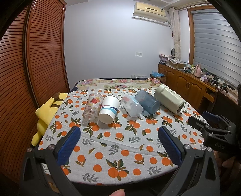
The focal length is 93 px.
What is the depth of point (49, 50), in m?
0.685
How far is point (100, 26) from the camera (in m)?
1.621
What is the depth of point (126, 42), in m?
1.936
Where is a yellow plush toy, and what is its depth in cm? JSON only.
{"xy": [43, 113], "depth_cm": 41.9}
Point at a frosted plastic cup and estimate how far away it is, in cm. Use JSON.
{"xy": [131, 107], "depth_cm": 32.4}
